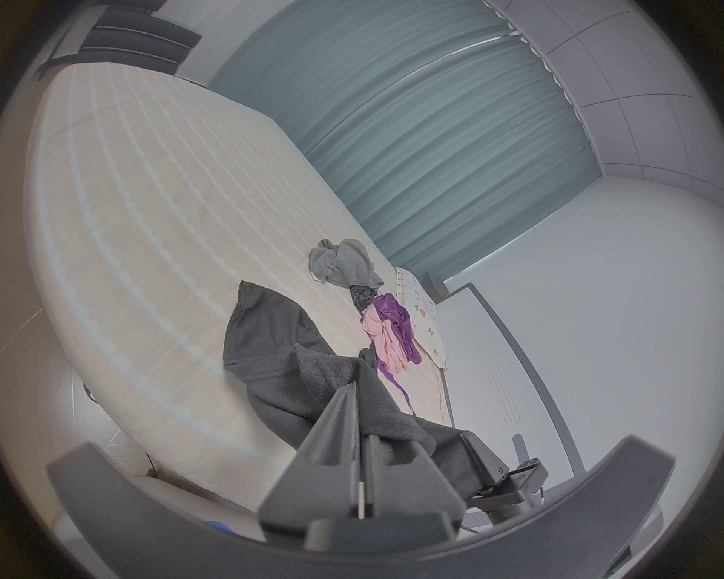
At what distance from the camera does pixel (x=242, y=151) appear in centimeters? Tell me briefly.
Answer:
Pixel (x=242, y=151) sits about 53.6 centimetres away.
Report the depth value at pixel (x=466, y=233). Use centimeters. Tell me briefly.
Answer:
Depth: 158.7 centimetres.
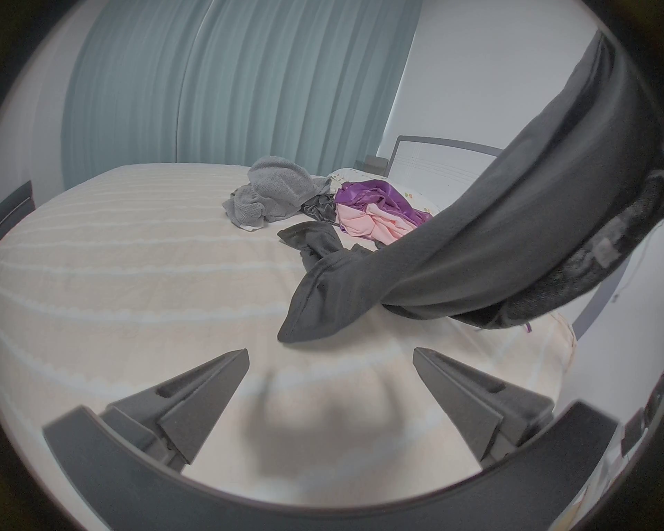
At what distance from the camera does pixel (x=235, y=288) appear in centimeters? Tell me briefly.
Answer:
Pixel (x=235, y=288) sits about 19.1 centimetres away.
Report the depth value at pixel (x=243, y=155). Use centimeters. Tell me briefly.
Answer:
Depth: 118.5 centimetres.
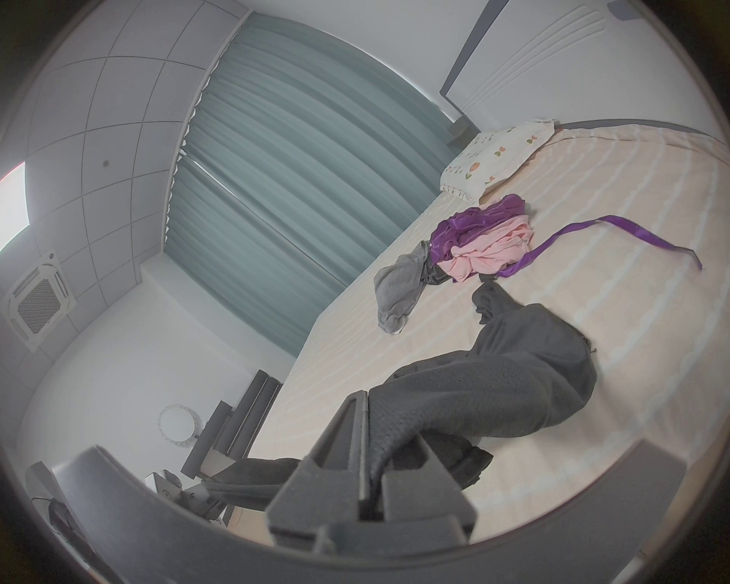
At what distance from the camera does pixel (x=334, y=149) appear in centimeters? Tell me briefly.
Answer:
Pixel (x=334, y=149) sits about 134.9 centimetres away.
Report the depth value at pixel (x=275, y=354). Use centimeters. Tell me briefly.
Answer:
Depth: 269.6 centimetres.
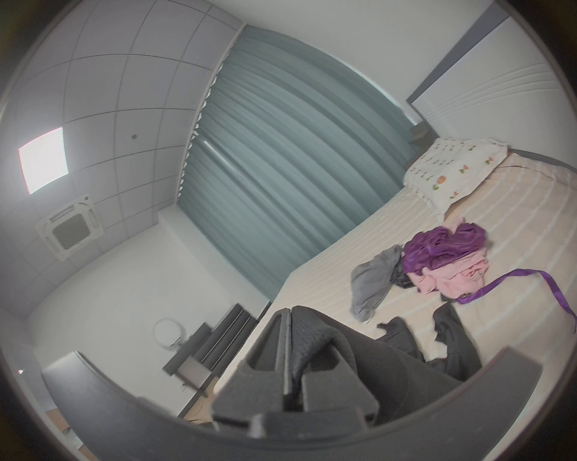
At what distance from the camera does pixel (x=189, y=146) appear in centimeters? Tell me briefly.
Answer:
Pixel (x=189, y=146) sits about 206.6 centimetres away.
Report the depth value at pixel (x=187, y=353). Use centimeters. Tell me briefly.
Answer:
Depth: 164.4 centimetres.
